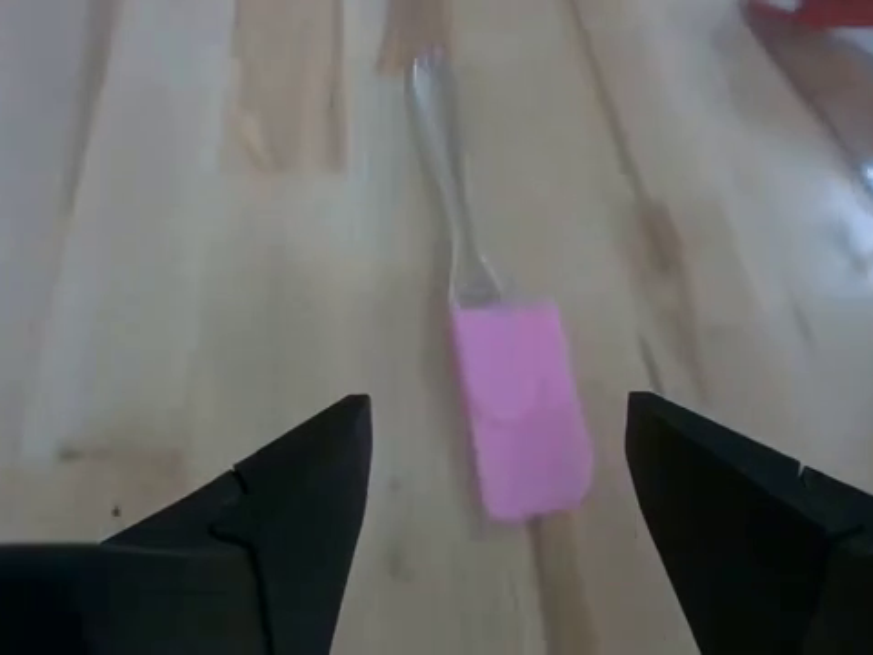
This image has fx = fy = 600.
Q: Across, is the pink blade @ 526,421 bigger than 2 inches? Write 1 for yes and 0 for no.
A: 0
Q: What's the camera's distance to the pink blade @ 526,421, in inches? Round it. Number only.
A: 6
